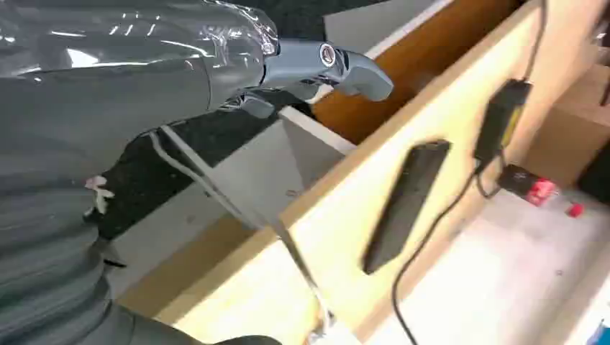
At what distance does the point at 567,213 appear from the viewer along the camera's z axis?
73.1cm

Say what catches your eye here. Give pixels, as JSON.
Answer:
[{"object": "black phone", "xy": [407, 205]}]
